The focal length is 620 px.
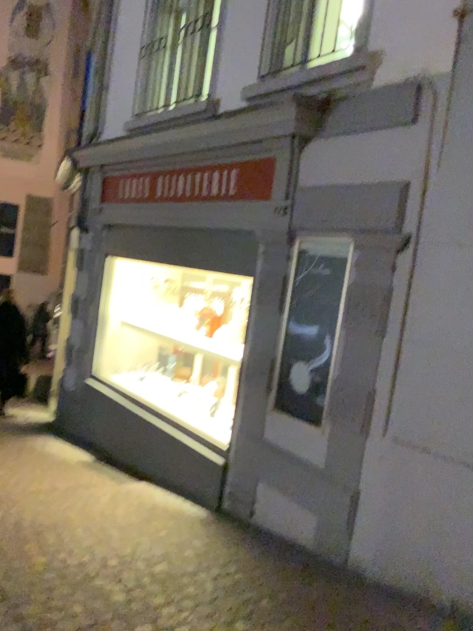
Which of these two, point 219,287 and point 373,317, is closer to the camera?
point 373,317

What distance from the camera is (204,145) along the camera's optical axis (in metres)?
4.64

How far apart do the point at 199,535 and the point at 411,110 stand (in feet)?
8.91

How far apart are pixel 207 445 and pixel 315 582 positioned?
1.83m

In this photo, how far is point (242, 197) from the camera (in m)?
4.36

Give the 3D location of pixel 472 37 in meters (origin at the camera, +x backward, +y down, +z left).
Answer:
(-2.97, -1.32, -1.12)

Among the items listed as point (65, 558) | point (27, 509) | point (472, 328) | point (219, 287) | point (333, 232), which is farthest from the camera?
point (219, 287)

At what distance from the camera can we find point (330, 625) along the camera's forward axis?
2.66 metres

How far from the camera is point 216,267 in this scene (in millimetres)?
4667

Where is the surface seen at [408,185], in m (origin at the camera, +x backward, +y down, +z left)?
(-3.19, -0.66, -0.88)

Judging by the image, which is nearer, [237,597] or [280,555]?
[237,597]

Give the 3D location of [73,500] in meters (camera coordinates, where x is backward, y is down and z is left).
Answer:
(-4.32, 1.30, 1.15)

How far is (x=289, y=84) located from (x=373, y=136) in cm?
79

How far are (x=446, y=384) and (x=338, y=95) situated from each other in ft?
5.86

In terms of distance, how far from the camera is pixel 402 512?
307cm

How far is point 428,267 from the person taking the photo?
3072 millimetres

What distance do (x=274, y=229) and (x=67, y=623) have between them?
8.49ft

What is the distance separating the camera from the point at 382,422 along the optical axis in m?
3.21

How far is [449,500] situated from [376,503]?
38cm

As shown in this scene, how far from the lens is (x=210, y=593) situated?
9.72 ft

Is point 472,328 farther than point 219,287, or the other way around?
point 219,287

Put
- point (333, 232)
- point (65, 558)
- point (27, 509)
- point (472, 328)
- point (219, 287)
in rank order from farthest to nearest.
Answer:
1. point (219, 287)
2. point (27, 509)
3. point (333, 232)
4. point (65, 558)
5. point (472, 328)

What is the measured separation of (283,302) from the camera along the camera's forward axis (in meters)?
3.91
